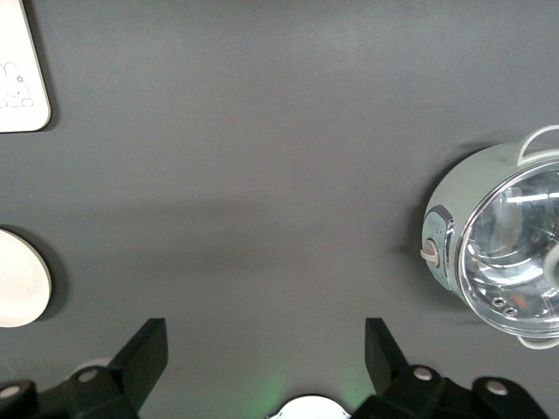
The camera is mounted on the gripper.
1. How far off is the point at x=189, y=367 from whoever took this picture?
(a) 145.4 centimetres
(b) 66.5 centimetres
b
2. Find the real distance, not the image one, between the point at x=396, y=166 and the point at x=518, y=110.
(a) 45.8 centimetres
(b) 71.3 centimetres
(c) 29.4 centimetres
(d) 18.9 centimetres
d
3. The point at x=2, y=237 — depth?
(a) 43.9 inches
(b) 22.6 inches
b
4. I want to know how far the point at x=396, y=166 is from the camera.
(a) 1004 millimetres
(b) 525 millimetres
b
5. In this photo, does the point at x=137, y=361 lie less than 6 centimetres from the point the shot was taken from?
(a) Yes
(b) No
b
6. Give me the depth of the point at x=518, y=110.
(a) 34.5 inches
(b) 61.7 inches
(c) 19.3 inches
c
